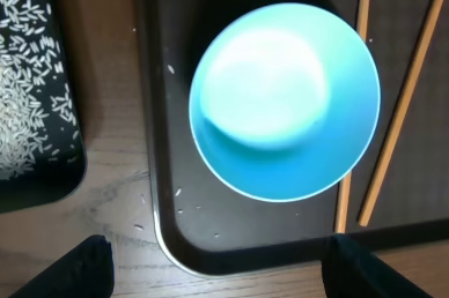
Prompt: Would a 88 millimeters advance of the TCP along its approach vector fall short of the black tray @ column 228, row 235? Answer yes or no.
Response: yes

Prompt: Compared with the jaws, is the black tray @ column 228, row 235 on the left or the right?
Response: That's right.

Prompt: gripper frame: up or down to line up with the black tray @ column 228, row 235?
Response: You'd move down.

